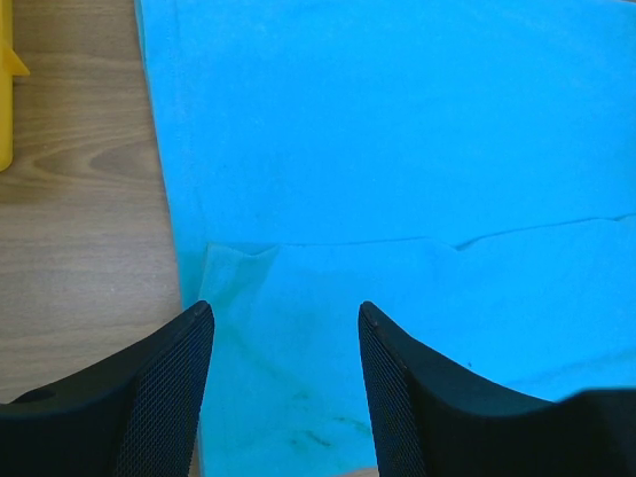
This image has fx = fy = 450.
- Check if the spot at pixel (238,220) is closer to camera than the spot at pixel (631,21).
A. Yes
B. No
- A
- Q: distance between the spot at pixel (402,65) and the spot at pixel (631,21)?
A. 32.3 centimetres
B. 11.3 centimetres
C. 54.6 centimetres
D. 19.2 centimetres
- D
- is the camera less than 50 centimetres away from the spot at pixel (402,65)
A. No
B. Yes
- B
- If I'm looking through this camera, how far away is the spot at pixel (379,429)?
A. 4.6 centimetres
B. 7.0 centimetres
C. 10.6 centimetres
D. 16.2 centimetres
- C
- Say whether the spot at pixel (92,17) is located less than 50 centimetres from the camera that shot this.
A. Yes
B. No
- A
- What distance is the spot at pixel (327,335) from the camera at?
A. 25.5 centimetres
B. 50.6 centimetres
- A
